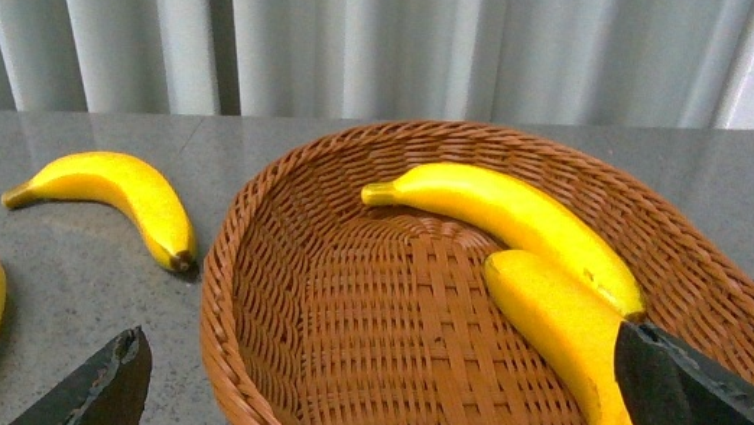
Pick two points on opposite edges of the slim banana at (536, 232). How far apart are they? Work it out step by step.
True span: about 15.8 cm
Opposite edges: (403, 175), (631, 273)
Apparent span = sqrt((631 - 403)^2 + (273 - 175)^2) = 248 px
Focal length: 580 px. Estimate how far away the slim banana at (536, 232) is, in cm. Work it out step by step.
Distance from the camera = focal length * true span / apparent span = 580 * 15.8 / 248 = 37.0 cm
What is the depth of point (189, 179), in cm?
49.4
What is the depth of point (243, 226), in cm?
31.3
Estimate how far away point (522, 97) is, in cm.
64.6
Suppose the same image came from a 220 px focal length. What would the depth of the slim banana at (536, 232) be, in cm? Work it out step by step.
Distance from the camera = focal length * true span / apparent span = 220 * 15.8 / 248 = 14.0 cm
